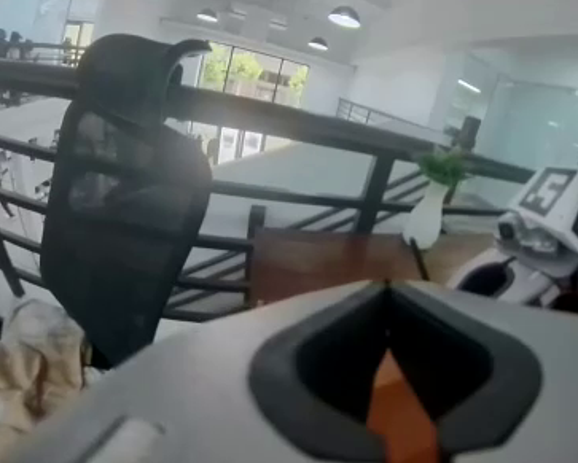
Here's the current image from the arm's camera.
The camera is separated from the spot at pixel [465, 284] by one hundred ninety-four millimetres.
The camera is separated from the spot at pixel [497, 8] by one thousand one hundred fifty-eight millimetres.
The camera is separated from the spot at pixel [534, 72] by one thousand eight hundred seventy-four millimetres.
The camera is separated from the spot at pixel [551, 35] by seven hundred seventeen millimetres.
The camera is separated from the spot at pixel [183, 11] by four thousand seven hundred fifty-five millimetres.
